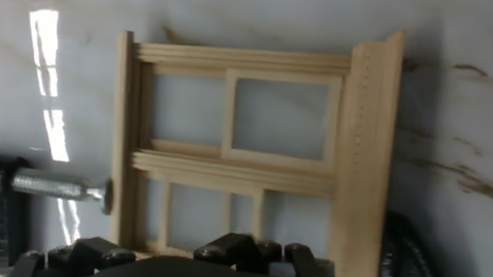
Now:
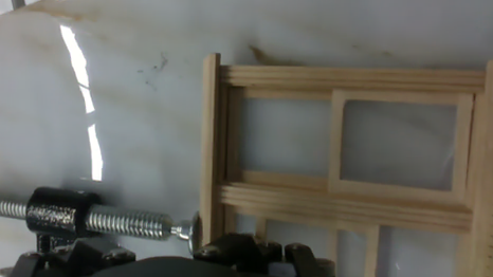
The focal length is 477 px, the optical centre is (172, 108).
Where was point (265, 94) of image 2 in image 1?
[171, 71]
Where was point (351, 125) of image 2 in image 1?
[244, 100]
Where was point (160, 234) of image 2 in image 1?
[78, 194]
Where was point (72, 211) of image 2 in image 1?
[0, 173]
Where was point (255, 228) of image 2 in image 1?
[162, 191]
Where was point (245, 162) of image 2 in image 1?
[154, 131]
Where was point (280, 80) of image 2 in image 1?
[183, 58]
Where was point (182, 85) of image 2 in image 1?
[103, 59]
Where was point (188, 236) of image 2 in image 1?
[101, 196]
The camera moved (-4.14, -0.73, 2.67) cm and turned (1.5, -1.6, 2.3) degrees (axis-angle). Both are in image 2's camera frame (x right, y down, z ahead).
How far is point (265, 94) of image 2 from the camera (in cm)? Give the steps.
Same point in image 1: (171, 71)
Lens distortion: small
Without the rotation = (171, 71) rotated by (-1.5, 1.6, -2.3) degrees = (183, 83)
Shift in x = 183 - 265 = -82 px
Pixels from centre = 183 - 172 = 11 px
Depth = (focal length * move right - pixels from centre * move ahead) / shift = (477 * (-4.14) - 11 * 2.67) / (-82) = (-1974.78 - 29.37) / (-82) = -2004.15 / (-82) = 24.4 cm
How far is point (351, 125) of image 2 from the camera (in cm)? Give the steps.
Same point in image 1: (244, 100)
Lens distortion: small
Without the rotation = (244, 100) rotated by (-1.5, 1.6, -2.3) degrees = (258, 109)
Shift in x = 258 - 351 = -93 px
Pixels from centre = 258 - 172 = 86 px
Depth = (focal length * move right - pixels from centre * move ahead) / shift = (477 * (-4.14) - 86 * 2.67) / (-93) = (-1974.78 - 229.62) / (-93) = -2204.4 / (-93) = 23.7 cm
